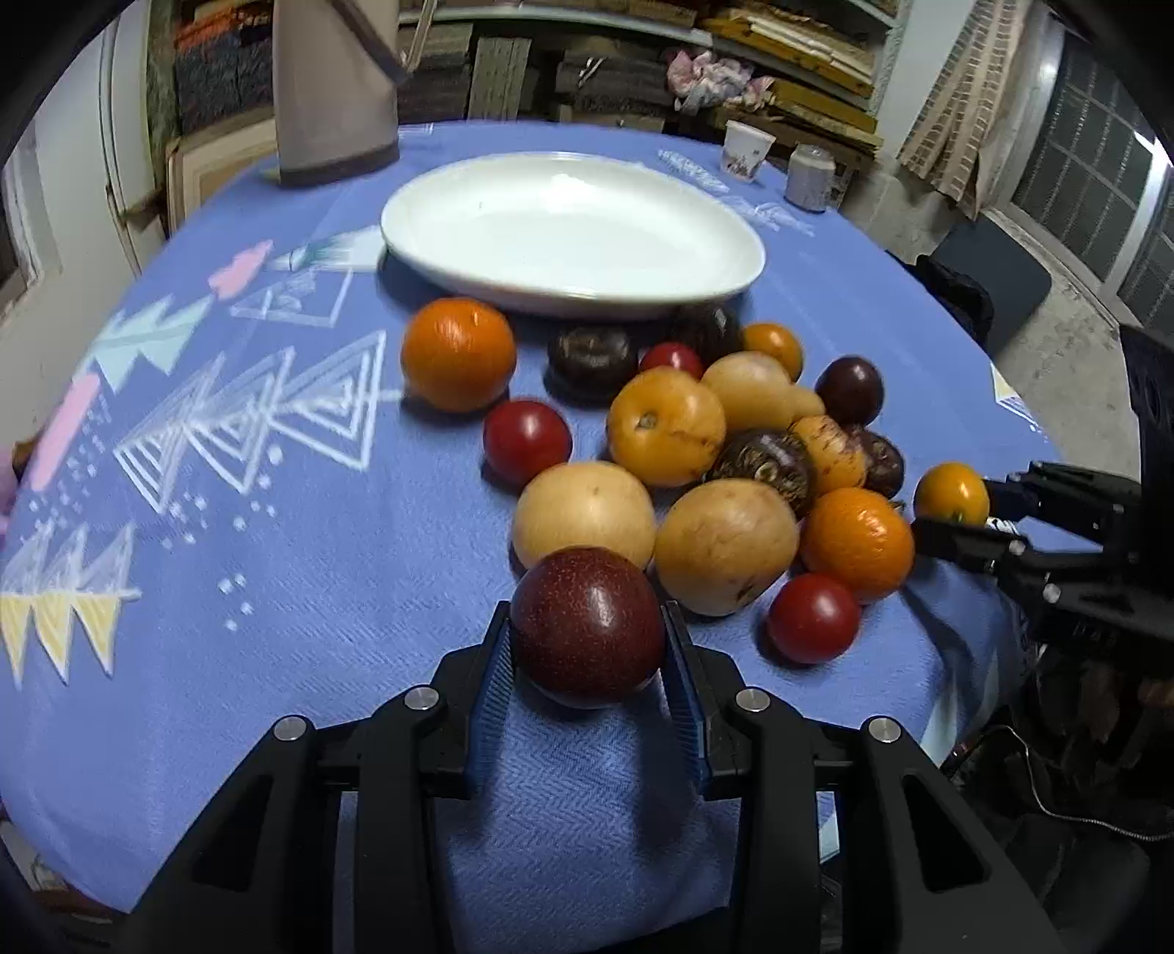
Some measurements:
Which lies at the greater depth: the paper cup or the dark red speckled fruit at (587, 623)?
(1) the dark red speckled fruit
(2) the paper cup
(2) the paper cup
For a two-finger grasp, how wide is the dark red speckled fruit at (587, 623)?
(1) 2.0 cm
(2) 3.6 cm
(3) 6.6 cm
(2) 3.6 cm
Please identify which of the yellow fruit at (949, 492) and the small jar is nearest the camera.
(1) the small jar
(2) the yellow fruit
(2) the yellow fruit
